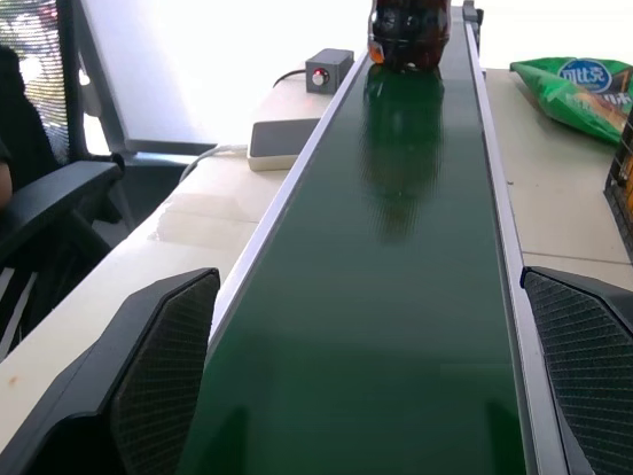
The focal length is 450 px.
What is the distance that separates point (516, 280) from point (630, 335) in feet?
0.244

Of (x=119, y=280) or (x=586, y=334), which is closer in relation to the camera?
(x=586, y=334)

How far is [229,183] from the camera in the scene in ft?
1.215

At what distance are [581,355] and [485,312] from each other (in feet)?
0.166

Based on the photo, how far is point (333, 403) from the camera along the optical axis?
0.108 m

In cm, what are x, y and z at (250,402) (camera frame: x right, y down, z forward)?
(-1.6, 3.9, 10.8)

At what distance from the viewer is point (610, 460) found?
6.9cm

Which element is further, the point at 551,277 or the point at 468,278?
the point at 468,278

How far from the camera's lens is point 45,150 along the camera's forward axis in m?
0.758

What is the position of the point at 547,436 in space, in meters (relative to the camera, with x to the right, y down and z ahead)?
(0.051, 0.044, 0.097)

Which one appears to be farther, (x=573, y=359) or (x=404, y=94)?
(x=404, y=94)

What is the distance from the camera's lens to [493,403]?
10.5 cm

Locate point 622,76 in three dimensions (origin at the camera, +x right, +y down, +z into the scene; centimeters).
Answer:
(32.8, -17.3, 47.0)

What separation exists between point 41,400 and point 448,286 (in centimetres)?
11.0

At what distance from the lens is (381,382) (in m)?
0.111

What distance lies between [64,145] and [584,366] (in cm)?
89.0

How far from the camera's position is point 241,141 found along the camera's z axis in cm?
41.4

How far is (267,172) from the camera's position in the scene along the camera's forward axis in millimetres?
381

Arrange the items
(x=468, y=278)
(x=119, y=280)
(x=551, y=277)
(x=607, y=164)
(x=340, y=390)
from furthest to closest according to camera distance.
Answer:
(x=607, y=164) > (x=119, y=280) > (x=468, y=278) > (x=340, y=390) > (x=551, y=277)

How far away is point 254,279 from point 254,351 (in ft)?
0.095

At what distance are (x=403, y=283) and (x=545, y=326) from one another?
0.053 metres

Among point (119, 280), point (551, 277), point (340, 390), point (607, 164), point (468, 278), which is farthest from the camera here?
point (607, 164)

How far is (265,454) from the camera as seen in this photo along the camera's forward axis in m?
0.098
